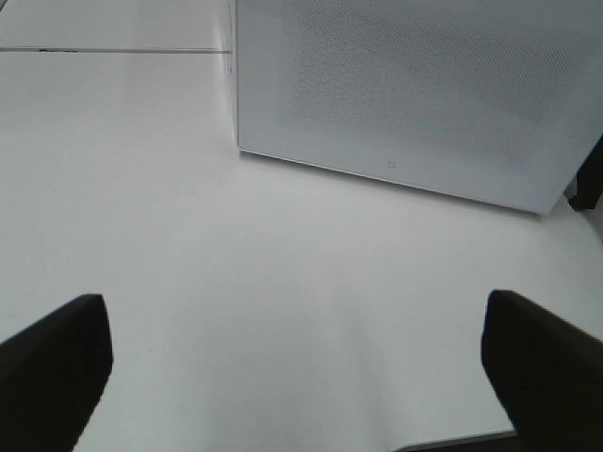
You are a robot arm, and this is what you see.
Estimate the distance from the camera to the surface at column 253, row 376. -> About 36.9cm.
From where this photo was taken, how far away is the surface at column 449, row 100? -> About 41.9cm.
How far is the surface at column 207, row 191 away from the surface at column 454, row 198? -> About 27.1cm.
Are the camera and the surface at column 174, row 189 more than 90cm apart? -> No.
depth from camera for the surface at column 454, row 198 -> About 51.6cm.
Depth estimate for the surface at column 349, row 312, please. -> About 41.3cm.
